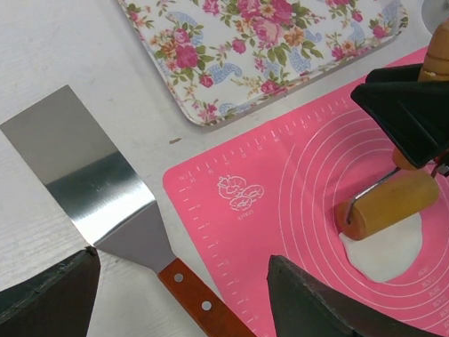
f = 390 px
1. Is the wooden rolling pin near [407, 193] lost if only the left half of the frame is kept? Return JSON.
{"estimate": "yes"}
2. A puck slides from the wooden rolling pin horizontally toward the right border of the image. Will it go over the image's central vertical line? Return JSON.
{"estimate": "no"}
